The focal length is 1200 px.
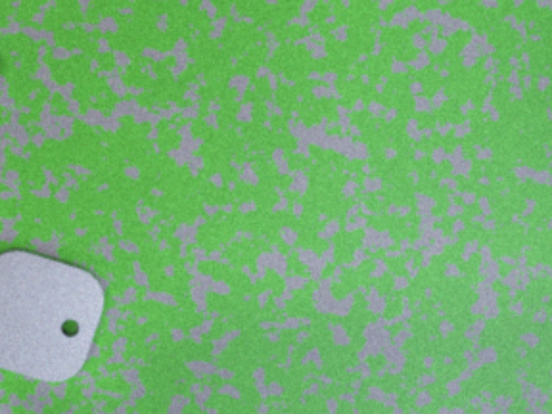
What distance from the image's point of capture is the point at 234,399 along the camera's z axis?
0.260 meters

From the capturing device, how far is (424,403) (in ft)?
0.874

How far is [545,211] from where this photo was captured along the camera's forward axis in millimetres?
261

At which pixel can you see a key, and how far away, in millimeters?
[14,309], 244 millimeters

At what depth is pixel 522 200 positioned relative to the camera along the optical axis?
0.852ft
